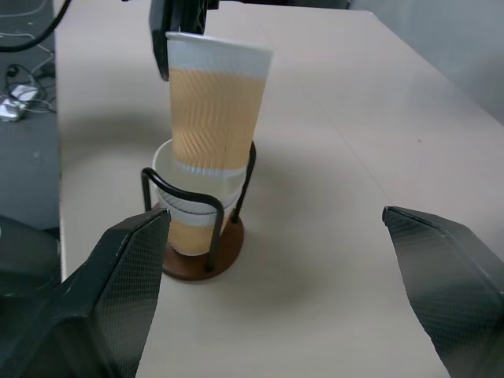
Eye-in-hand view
the on-screen vertical direction for getting the holder at (181, 267) to the cup is up
the depth move for the holder at (181, 267) to reach the cup, relative to the camera, is closer
